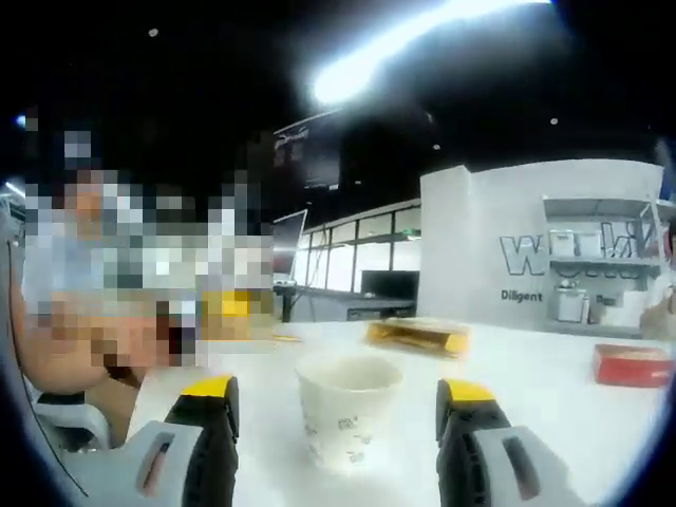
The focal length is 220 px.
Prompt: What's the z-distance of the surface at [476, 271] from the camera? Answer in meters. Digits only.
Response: 2.3

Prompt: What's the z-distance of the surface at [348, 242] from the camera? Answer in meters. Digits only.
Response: 4.9

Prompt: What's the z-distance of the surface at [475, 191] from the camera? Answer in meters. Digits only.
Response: 2.3

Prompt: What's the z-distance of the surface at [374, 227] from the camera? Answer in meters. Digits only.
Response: 4.4

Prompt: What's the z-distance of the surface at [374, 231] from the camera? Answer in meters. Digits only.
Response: 4.4

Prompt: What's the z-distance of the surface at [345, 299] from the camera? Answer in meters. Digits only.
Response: 2.4

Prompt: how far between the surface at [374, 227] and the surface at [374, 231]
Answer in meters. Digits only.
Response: 0.1

